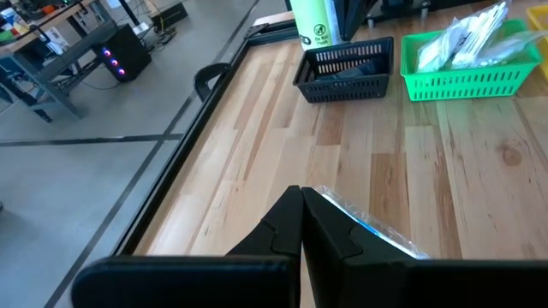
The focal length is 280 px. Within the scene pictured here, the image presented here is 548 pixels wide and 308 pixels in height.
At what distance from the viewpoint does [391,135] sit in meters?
0.390

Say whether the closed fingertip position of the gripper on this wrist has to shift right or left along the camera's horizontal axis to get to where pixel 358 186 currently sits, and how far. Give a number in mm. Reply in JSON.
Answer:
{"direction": "right", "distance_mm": 95}

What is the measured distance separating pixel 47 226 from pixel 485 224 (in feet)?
8.203

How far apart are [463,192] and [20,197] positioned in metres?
3.120

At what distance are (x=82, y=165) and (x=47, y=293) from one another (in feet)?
3.749

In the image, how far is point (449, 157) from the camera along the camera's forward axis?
33.8 cm

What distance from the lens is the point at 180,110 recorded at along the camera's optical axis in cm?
245.7

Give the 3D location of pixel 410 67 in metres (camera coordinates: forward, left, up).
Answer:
(0.421, -0.206, 0.136)

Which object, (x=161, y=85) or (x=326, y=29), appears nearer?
(x=326, y=29)

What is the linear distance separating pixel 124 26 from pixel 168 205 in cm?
362.3

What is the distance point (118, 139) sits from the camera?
8.098 feet

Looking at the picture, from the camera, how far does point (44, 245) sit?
5.947 ft

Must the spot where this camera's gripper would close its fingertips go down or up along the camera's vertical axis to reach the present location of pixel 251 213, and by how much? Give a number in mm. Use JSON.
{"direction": "down", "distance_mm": 59}

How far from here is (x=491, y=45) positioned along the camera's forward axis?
35.3 centimetres

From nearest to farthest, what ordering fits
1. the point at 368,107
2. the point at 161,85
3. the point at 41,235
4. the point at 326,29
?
the point at 368,107, the point at 326,29, the point at 41,235, the point at 161,85

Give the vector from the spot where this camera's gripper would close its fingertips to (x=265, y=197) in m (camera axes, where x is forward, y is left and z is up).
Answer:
(0.279, 0.025, -0.038)

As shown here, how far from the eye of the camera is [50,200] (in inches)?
84.33

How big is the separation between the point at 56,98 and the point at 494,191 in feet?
12.160

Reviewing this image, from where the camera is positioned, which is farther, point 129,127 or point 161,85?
point 161,85

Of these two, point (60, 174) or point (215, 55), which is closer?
point (60, 174)

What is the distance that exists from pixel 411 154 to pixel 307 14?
1.157 feet

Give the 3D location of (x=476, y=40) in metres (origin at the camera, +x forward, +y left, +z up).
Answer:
(0.357, -0.261, 0.151)

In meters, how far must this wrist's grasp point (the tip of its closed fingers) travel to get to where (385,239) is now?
0.222

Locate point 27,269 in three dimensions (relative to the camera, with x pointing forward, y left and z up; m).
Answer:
(1.708, 1.542, -0.702)

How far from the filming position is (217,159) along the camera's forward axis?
474mm

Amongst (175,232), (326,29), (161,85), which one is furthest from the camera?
(161,85)

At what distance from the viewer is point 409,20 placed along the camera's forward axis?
22.79 inches
